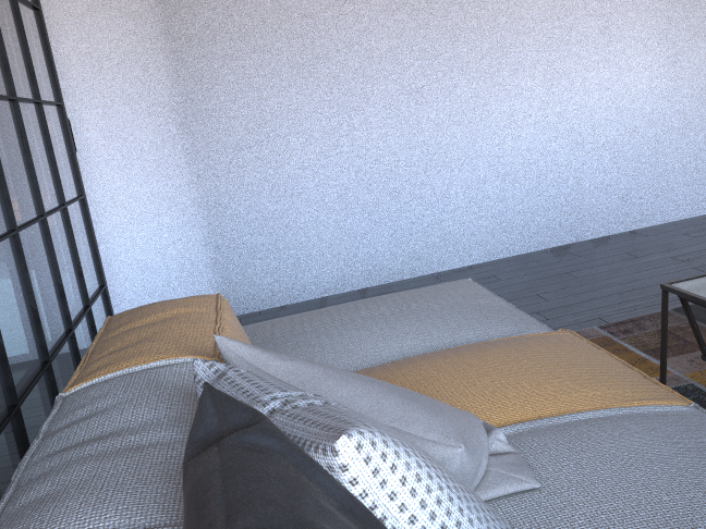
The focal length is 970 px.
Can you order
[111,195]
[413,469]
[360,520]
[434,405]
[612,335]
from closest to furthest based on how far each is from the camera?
[360,520] → [413,469] → [434,405] → [612,335] → [111,195]

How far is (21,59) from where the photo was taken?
334cm

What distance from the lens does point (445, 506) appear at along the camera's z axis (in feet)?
2.95

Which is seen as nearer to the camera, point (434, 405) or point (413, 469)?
point (413, 469)

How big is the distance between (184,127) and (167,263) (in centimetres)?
71

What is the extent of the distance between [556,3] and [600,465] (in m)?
4.20

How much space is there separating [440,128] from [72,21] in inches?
76.3

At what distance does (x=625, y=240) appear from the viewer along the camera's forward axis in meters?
5.15

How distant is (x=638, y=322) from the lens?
3.52 m

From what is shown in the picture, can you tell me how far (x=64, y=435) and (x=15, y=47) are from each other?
2.31 m

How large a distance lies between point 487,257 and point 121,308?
1.96 metres

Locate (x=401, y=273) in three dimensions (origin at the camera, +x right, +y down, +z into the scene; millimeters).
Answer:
(265, 50, 5247)

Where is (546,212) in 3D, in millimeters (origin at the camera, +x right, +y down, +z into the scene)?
(1075, -287, 5307)

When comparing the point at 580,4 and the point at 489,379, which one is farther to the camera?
the point at 580,4

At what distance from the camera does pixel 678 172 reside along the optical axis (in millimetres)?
5374

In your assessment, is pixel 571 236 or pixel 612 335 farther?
pixel 571 236

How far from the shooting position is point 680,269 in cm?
425

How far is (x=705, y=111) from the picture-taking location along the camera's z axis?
535 cm

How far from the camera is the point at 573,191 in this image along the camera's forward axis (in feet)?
17.4

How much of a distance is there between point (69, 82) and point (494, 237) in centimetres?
235

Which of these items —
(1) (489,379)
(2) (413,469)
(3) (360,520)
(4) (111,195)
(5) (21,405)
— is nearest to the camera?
(3) (360,520)

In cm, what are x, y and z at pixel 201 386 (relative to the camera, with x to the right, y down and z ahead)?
(-18, 15, 120)

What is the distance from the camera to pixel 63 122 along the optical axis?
3.93 meters
